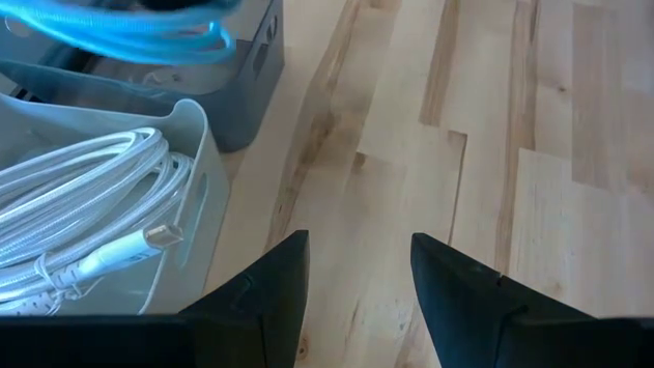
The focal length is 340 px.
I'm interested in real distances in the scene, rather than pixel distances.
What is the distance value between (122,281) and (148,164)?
103mm

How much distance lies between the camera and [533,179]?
27.0cm

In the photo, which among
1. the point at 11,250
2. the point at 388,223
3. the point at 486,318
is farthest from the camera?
the point at 388,223

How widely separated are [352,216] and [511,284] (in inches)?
7.55

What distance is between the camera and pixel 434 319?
0.087 meters

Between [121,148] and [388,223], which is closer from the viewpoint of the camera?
[121,148]

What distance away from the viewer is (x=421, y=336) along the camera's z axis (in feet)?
0.733

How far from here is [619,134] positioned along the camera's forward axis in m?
0.286

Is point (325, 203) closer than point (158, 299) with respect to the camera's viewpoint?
No

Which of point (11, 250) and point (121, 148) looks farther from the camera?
point (121, 148)

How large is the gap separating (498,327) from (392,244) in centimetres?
19.2

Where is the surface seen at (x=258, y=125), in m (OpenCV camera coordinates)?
(-0.059, -0.050, 0.290)

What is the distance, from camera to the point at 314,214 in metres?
0.262

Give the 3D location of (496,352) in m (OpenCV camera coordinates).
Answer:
(0.031, 0.031, 0.060)

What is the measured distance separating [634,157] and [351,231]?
0.813ft

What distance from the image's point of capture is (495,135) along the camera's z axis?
28.8 cm

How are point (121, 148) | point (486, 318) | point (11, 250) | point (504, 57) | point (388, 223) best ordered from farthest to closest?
point (504, 57) > point (388, 223) > point (121, 148) > point (11, 250) > point (486, 318)

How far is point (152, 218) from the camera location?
171 mm

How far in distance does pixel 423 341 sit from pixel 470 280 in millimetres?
176

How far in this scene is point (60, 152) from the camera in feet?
0.701

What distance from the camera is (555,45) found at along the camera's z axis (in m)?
0.331

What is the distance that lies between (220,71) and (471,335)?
26.8 cm

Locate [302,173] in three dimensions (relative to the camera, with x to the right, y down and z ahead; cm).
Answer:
(-2.0, -0.8, 27.7)
